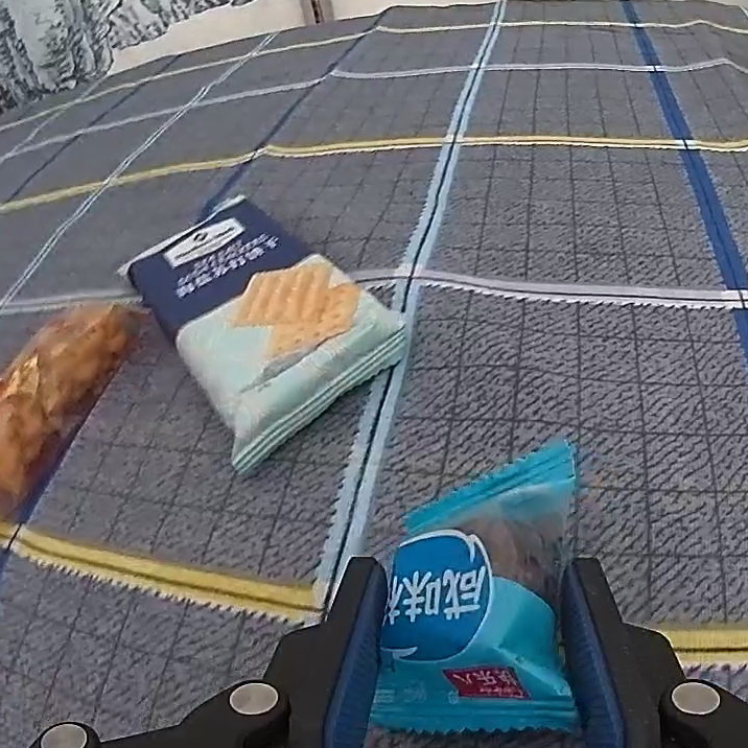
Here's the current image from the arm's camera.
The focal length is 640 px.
Side to side, the width of the small blue snack packet at (x=469, y=632) is about 30mm.
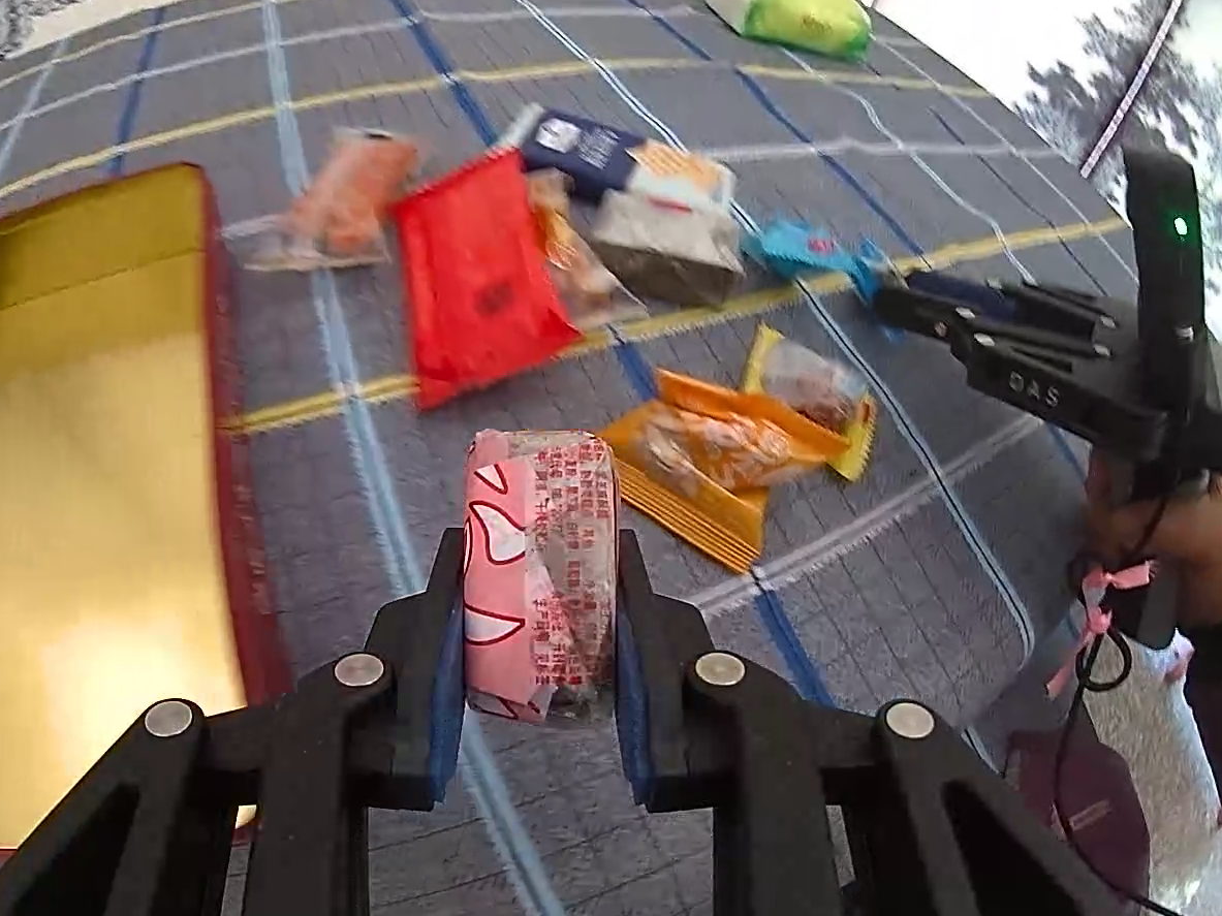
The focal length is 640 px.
Side to side, the width of the pink snack pack at (x=542, y=498) is about 25mm.
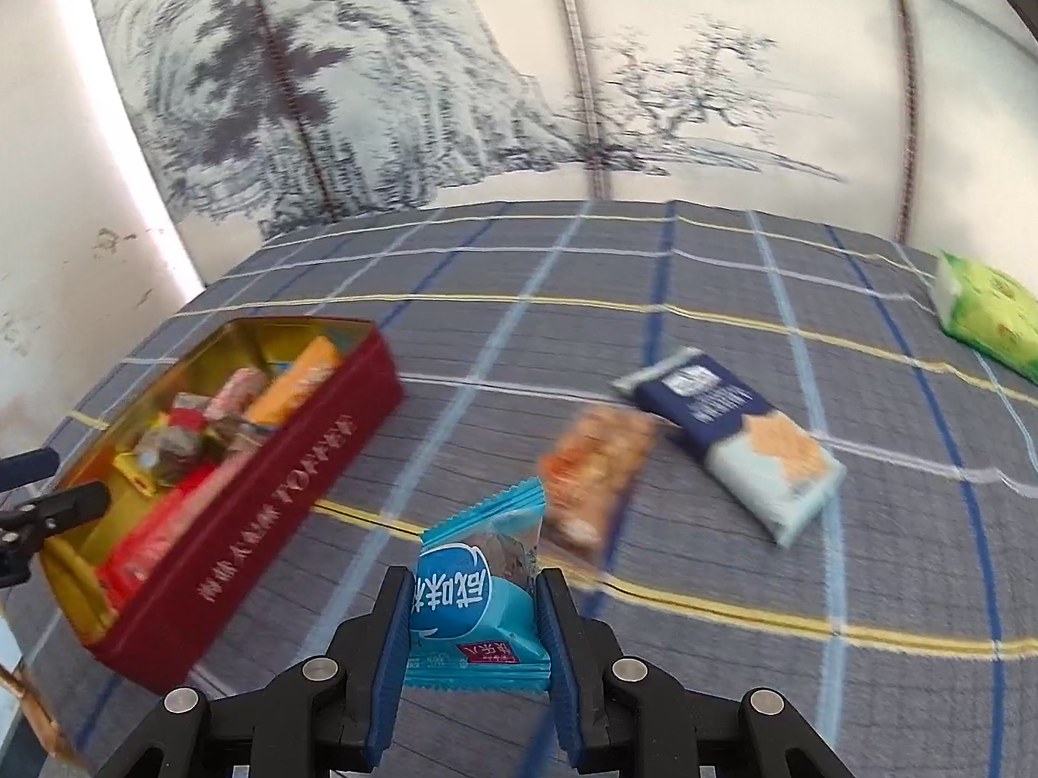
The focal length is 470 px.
Side to side, the width of the blue snack packet at (x=471, y=610) is about 28mm.
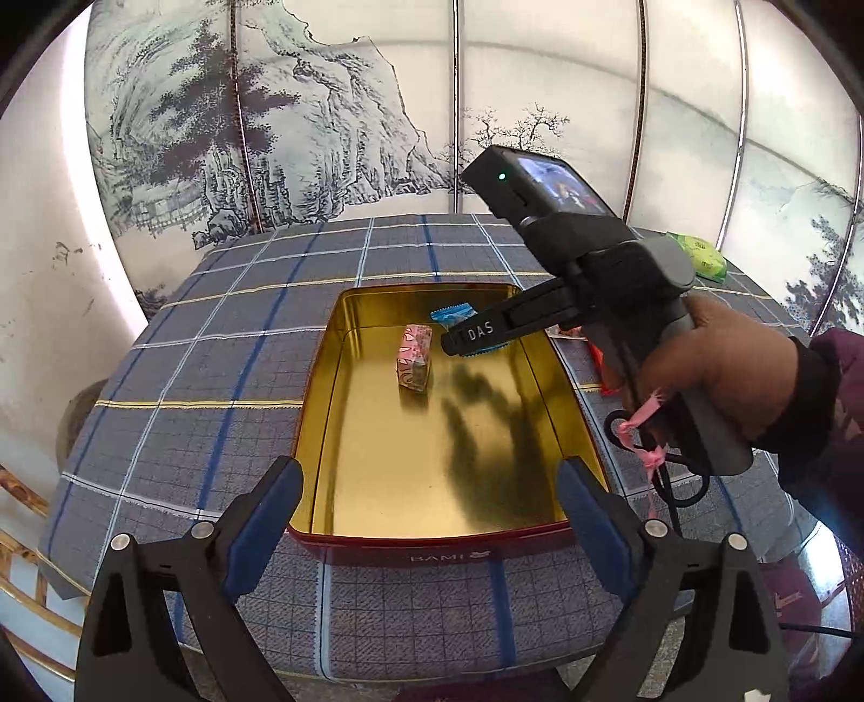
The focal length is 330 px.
Side to side, the width of the red packet at (x=412, y=362) is about 26mm.
